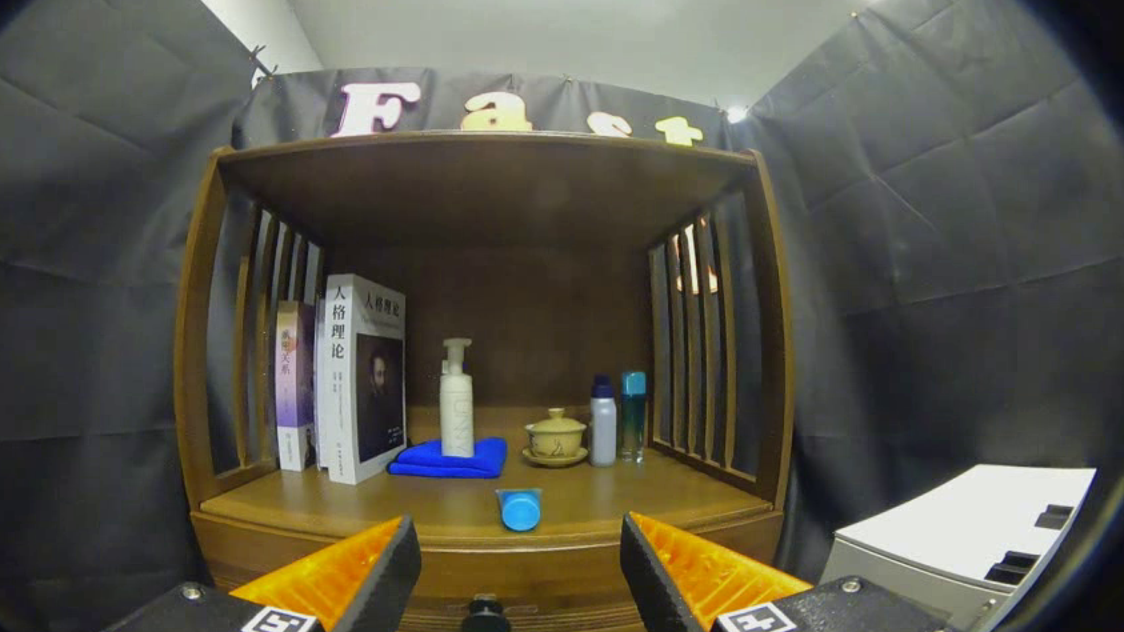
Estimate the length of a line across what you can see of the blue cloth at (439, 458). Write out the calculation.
Real size: about 15.8 cm
Opposite edges: (398, 458), (506, 458)
Size in the image = 506 - 398 = 108 px
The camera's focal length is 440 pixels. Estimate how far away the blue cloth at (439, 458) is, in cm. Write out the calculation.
Distance from the camera = focal length * real size / size in the image = 440 * 15.8 / 108 = 64.4 cm
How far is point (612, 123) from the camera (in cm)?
125.2
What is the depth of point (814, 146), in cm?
101.0
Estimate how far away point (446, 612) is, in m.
0.338
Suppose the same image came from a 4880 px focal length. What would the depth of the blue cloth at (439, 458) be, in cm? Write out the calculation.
Distance from the camera = focal length * real size / size in the image = 4880 * 15.8 / 108 = 713.9 cm
